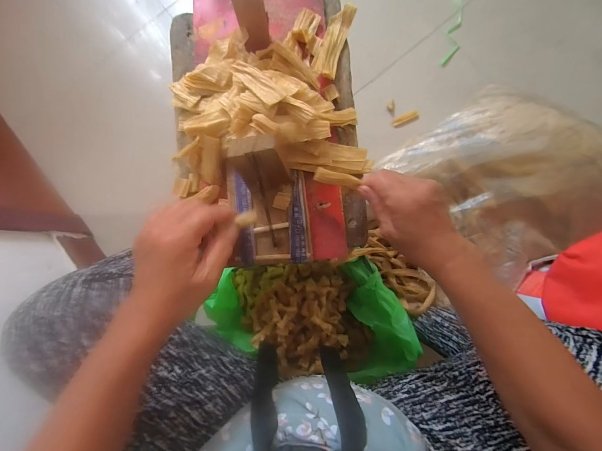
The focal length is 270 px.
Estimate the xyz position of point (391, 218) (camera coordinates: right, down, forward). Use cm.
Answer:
(9.1, -0.7, 26.9)

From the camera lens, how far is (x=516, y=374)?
235 millimetres

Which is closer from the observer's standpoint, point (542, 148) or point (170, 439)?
point (170, 439)

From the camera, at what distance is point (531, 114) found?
564 millimetres

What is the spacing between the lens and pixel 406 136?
755mm

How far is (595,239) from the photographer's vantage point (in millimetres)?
460

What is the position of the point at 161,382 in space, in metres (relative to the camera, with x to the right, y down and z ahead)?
(-0.166, 0.187, 0.320)

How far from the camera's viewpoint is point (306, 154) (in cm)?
29.2

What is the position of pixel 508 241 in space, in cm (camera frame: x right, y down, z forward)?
(44.0, 3.5, 57.1)

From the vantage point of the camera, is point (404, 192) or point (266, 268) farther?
point (266, 268)

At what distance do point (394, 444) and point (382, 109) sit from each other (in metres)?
0.78

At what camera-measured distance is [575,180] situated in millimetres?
543

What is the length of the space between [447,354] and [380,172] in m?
0.40

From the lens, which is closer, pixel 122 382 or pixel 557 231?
pixel 122 382

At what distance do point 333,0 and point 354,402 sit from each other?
50.5cm

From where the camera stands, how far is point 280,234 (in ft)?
0.97

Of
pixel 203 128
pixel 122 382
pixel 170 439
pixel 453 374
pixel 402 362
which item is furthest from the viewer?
pixel 402 362

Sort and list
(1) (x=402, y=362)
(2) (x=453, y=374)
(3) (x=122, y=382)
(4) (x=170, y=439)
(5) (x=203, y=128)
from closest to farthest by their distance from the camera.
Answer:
(3) (x=122, y=382), (5) (x=203, y=128), (4) (x=170, y=439), (2) (x=453, y=374), (1) (x=402, y=362)

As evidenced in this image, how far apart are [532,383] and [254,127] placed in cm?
33.2

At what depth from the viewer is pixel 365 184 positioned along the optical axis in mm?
282

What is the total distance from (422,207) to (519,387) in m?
0.18

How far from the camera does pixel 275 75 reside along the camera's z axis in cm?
28.2

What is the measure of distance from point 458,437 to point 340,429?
17.7 cm
